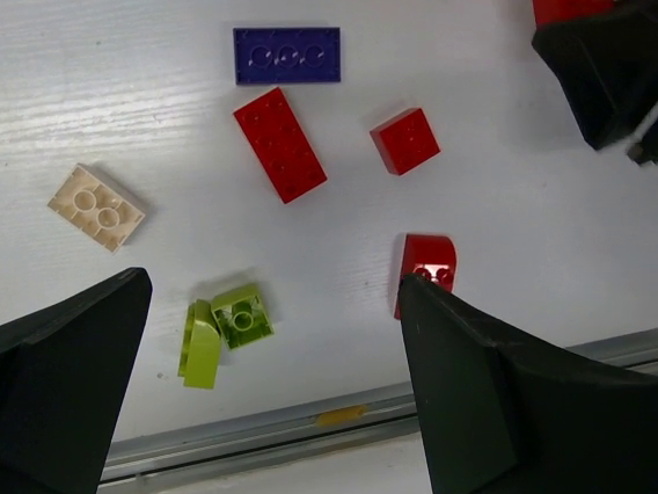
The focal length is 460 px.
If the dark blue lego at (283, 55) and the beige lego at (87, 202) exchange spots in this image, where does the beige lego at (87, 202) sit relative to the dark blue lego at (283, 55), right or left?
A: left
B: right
B
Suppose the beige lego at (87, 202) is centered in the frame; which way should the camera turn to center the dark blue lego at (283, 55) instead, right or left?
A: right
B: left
A
